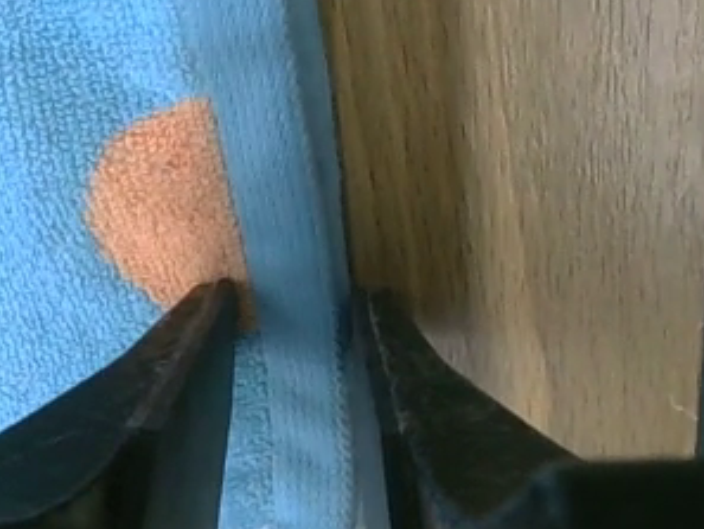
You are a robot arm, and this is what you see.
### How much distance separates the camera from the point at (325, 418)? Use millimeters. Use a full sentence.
The camera sees the point at (325, 418) at a depth of 150 millimeters.

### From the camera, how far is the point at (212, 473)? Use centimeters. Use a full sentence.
The point at (212, 473) has a depth from the camera of 12.8 centimeters.

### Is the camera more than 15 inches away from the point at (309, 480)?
No

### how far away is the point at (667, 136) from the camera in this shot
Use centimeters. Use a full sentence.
From where the picture was taken, the point at (667, 136) is about 13.2 centimeters away.

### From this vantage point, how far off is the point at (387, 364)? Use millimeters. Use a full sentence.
From where the picture was taken, the point at (387, 364) is about 107 millimeters away.

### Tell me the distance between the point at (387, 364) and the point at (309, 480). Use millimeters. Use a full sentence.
From the point at (387, 364) to the point at (309, 480) it is 56 millimeters.

